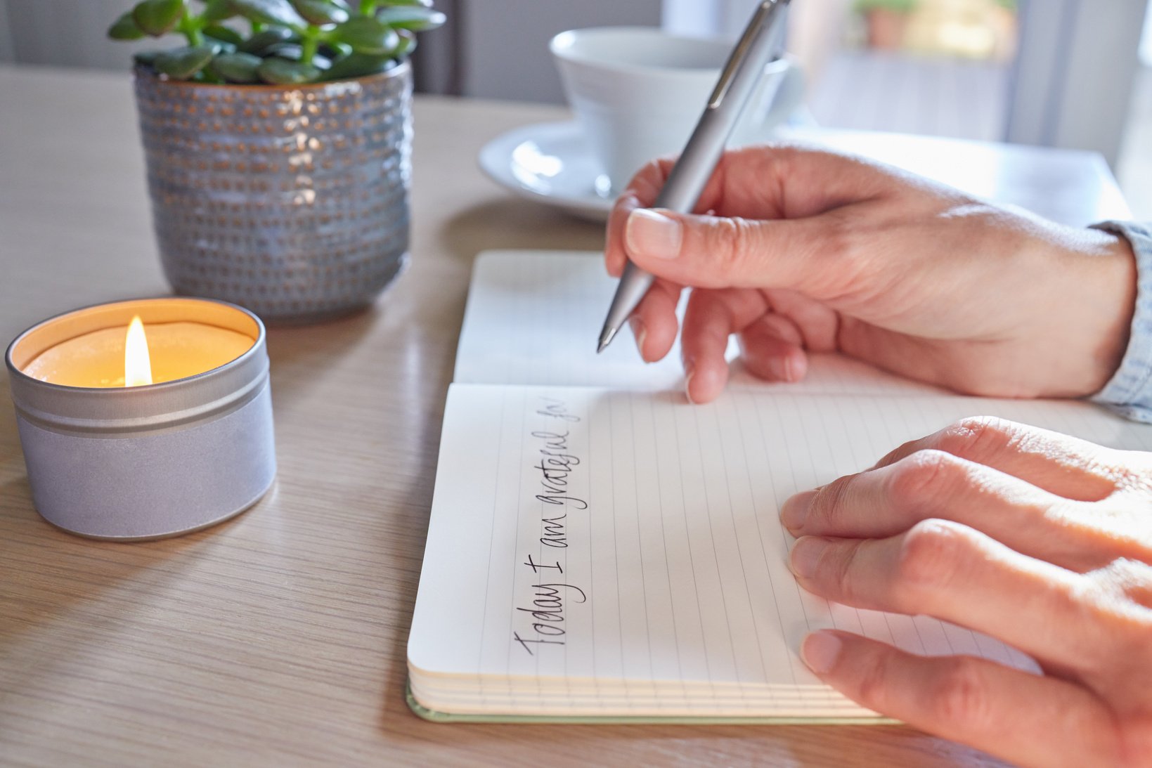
Measured in 3D, the distance from the ceramic plant pot at (x=280, y=190) to the candle at (x=162, y=351) is 9cm.
For the ceramic plant pot at (x=280, y=190), the width is 9cm.
